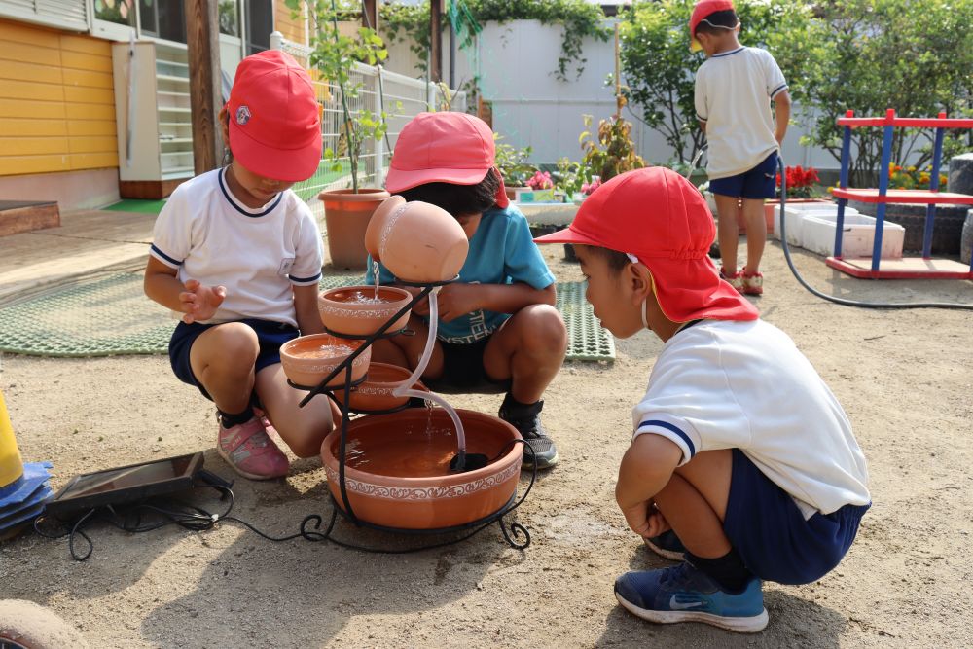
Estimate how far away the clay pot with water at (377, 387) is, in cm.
188.2
